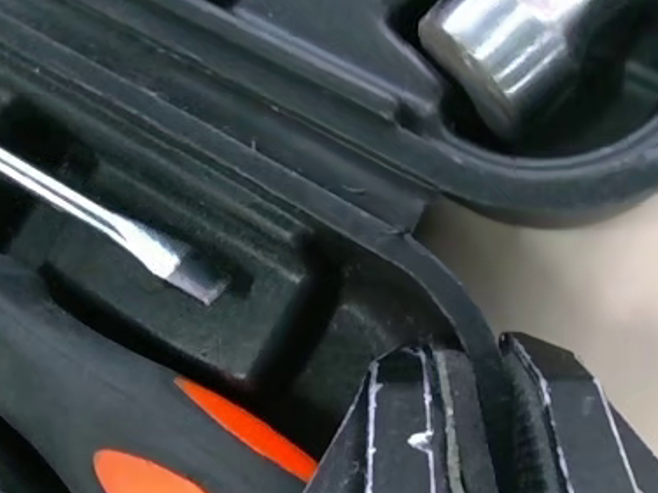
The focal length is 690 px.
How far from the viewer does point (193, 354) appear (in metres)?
0.110

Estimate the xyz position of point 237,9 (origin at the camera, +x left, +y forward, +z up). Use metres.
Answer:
(0.014, 0.111, 0.037)

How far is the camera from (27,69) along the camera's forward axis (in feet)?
0.406

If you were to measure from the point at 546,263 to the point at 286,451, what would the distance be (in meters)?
0.053

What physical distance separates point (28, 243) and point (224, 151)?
0.139ft

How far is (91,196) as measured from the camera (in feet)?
0.407

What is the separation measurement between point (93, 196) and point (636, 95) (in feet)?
0.296

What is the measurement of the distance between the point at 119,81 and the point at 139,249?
1.09 inches

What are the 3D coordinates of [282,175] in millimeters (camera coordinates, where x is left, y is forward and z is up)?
(7, 108, 11)

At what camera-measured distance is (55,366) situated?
0.377 feet

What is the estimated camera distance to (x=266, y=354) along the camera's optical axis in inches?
4.22

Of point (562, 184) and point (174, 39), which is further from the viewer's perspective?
point (174, 39)

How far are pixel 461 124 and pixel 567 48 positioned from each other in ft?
0.065

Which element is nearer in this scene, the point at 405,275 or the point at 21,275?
the point at 405,275

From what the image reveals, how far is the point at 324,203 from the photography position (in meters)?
0.105

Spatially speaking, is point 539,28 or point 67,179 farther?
point 67,179

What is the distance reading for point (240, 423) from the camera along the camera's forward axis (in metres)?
0.103

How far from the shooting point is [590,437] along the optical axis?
0.219ft

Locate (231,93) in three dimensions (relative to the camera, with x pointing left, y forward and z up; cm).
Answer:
(1.5, 11.1, 2.4)

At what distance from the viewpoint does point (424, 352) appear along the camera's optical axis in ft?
0.288
